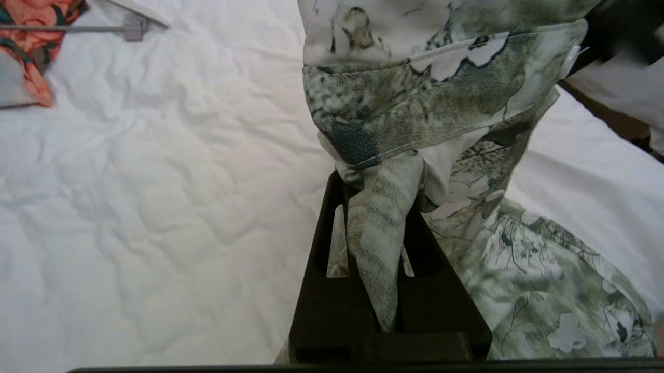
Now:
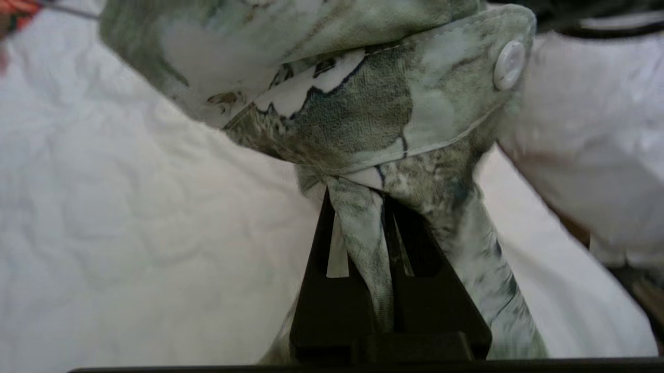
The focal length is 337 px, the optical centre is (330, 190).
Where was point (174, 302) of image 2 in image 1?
[246, 270]
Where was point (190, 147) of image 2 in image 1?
[225, 132]
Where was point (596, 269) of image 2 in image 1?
[652, 165]
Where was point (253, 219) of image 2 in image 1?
[296, 186]
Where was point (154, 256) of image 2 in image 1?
[220, 235]
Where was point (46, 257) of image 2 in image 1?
[137, 252]
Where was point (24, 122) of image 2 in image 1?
[85, 143]
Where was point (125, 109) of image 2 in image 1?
[160, 110]
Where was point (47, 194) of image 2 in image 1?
[122, 200]
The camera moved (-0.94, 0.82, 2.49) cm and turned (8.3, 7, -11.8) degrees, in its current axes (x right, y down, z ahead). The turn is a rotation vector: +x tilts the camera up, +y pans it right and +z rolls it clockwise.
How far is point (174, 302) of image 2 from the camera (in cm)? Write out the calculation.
Match in image 1: (246, 270)
Lens distortion: small
Without the rotation = (246, 270) rotated by (-8.3, -7, 11.8) degrees = (175, 303)
Shift in x = 175 - 174 = 1 px, too small to triangulate
Estimated depth ≈ 36.2 cm
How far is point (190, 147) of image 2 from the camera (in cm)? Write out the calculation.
Match in image 1: (225, 132)
Lens distortion: small
Without the rotation = (225, 132) rotated by (-8.3, -7, 11.8) degrees = (190, 155)
Shift in y = 155 - 147 = 8 px, too small to triangulate
Estimated depth ≈ 48.2 cm
